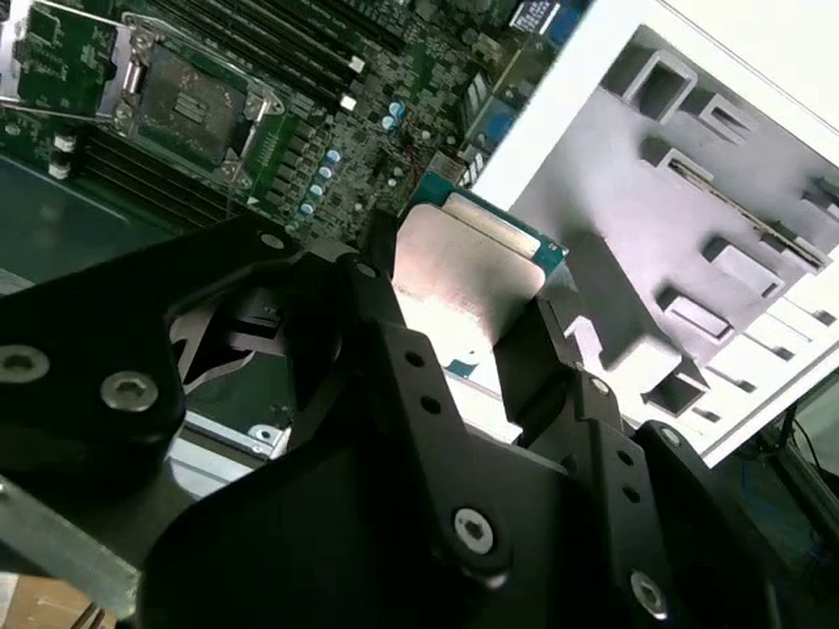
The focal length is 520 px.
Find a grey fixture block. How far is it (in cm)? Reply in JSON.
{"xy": [726, 258], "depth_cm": 36.1}
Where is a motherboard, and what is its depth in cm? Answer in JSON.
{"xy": [190, 114], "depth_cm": 32.6}
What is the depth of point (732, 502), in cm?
9.9
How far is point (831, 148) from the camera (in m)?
0.336
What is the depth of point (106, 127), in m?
0.334
